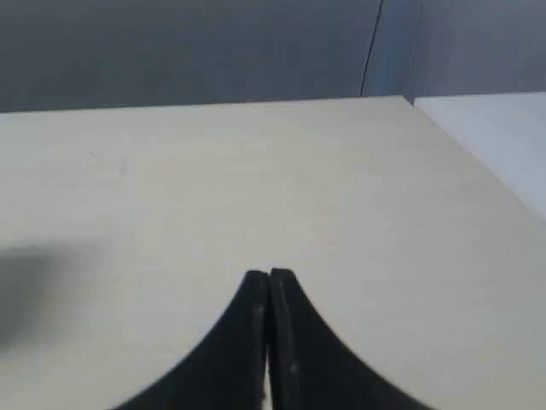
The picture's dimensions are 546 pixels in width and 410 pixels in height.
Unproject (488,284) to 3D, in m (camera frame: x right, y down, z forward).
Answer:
(0.183, 0.083, 0.359)

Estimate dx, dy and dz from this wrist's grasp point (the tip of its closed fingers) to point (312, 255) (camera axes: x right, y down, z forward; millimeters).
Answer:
(37, 30, 259)

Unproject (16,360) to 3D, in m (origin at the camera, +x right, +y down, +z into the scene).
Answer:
(-0.174, 0.118, 0.289)

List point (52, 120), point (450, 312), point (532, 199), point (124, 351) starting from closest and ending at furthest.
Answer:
point (124, 351) < point (450, 312) < point (532, 199) < point (52, 120)

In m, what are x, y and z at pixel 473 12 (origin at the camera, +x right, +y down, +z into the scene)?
(0.369, -0.319, 0.778)

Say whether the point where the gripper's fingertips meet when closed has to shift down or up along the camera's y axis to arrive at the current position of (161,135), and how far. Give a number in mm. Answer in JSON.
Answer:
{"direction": "up", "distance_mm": 99}

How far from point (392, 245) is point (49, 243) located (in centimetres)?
31.3

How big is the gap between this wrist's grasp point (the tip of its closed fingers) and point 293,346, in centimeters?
4.2

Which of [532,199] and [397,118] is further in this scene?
[397,118]

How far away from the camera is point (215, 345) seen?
7.8cm

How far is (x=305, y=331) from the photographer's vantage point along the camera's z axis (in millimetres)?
83

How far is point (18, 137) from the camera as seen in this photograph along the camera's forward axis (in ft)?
1.74

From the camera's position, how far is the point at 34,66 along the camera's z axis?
794mm

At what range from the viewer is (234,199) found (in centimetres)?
44.3

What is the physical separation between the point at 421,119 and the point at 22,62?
2.352 feet

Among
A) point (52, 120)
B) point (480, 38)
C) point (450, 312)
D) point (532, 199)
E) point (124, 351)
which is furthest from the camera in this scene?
point (480, 38)

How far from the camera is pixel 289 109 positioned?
627 mm

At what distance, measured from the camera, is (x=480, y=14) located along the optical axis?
2.536 ft

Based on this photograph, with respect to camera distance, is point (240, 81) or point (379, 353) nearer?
point (379, 353)

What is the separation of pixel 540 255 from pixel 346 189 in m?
0.19

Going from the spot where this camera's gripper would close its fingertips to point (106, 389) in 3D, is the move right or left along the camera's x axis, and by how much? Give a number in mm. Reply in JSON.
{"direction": "left", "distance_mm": 107}

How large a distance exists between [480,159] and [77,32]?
0.70 metres

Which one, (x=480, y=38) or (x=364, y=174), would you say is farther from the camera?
(x=480, y=38)

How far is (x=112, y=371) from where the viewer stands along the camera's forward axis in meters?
0.28

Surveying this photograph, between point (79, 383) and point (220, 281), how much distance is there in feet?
0.40

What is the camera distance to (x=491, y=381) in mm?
288
